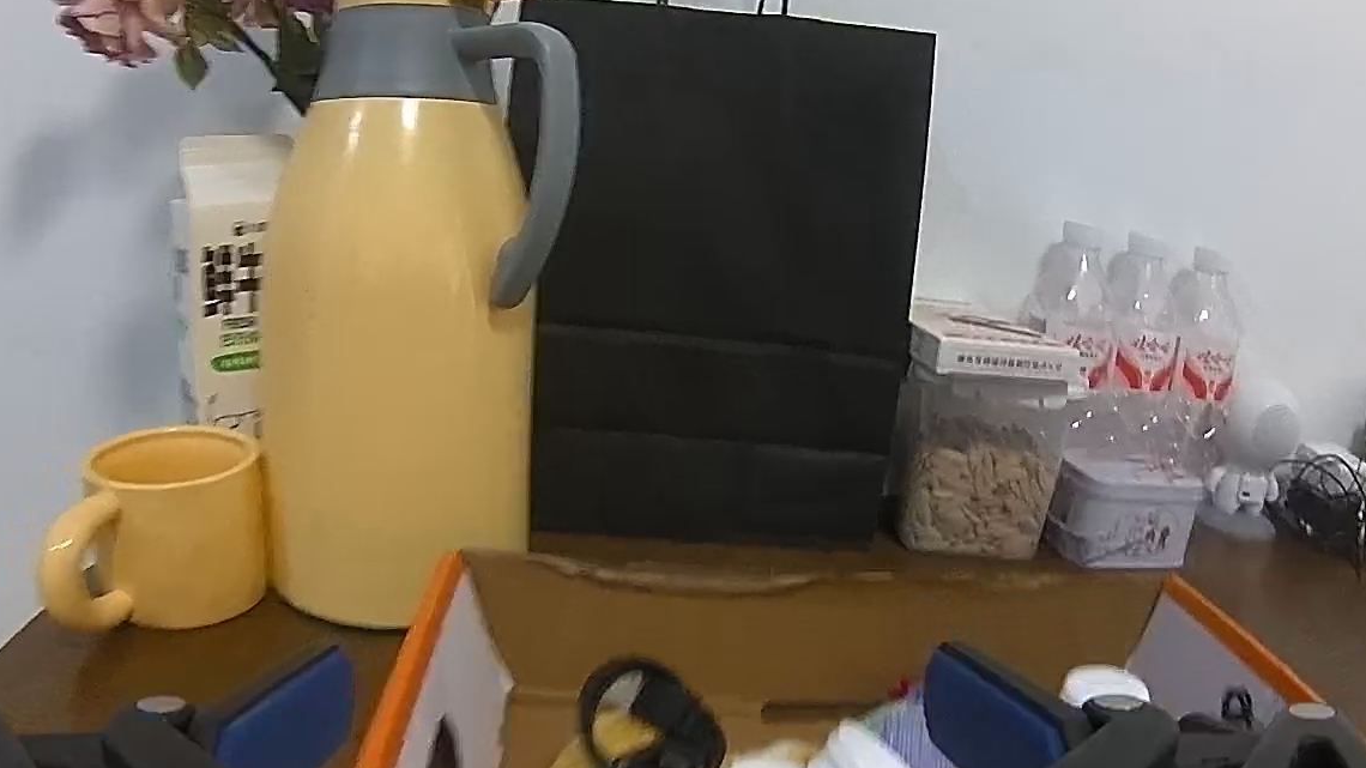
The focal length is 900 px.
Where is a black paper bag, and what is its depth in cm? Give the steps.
Location: (724, 277)
Opposite edges: (691, 541), (731, 13)
Span in pixels = √((731 - 691)² + (541 - 13)²) = 530 px
True span ≈ 32.5 cm
Depth = focal length · true span / span in pixels = 900 · 32.5 / 530 = 55.2 cm
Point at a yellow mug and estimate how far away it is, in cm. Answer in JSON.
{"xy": [168, 530], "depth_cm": 37.5}
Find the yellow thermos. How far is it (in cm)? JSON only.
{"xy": [398, 349], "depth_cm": 38.4}
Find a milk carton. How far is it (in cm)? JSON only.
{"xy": [222, 301], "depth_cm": 45.3}
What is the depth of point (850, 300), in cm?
52.2
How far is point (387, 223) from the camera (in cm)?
37.1
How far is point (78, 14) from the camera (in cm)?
34.9
